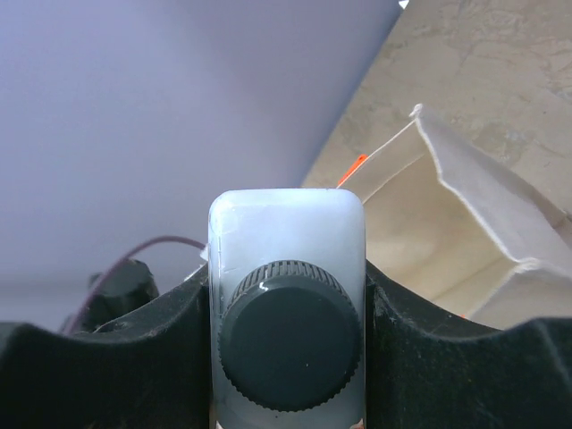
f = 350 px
(1) Point to a bottle, then give the depth in cm.
Solution: column 286, row 259, 10.1 centimeters
(2) what is distance of the surface at column 490, row 108 to the camera
Solution: Approximately 49.3 centimeters
